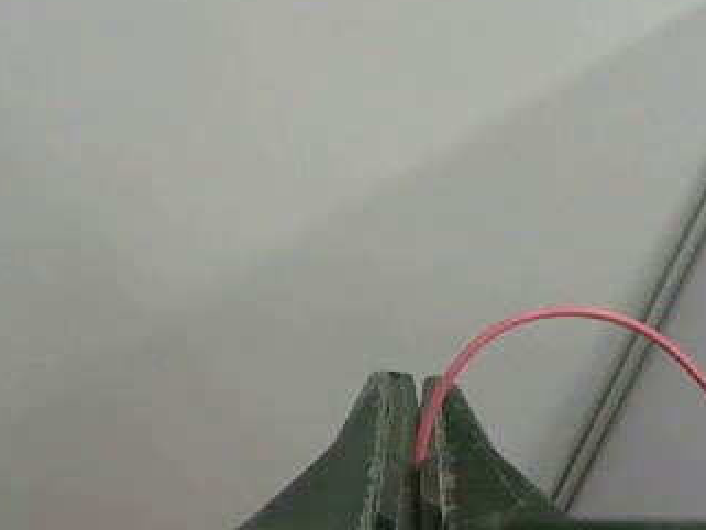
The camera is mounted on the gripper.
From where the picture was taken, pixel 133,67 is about 62.7 centimeters away.
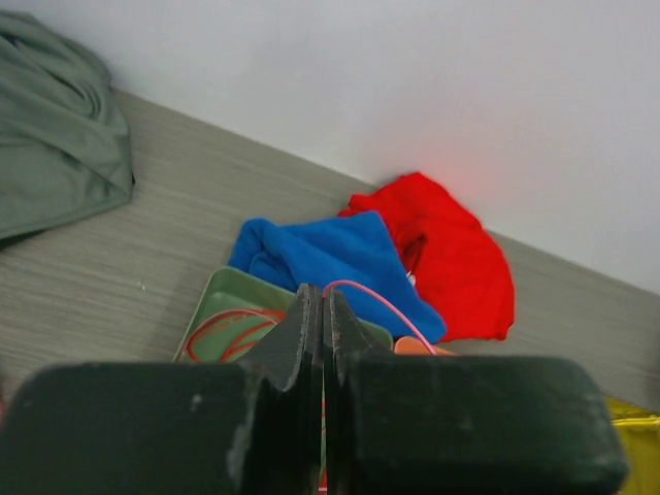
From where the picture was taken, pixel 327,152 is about 51.3 centimeters away.
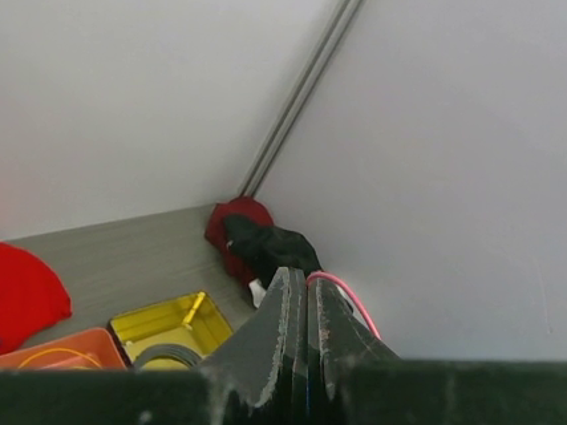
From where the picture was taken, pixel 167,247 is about 96.7 centimeters away.
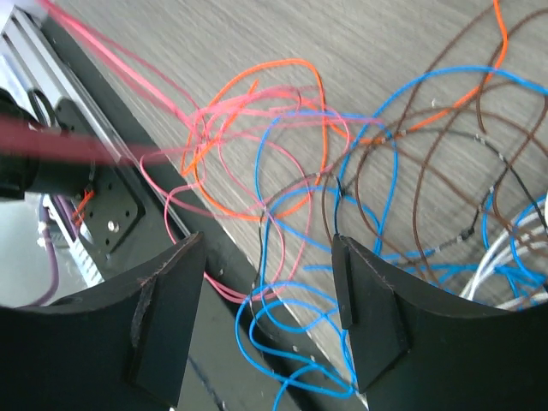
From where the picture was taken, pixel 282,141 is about 26.3 centimeters away.
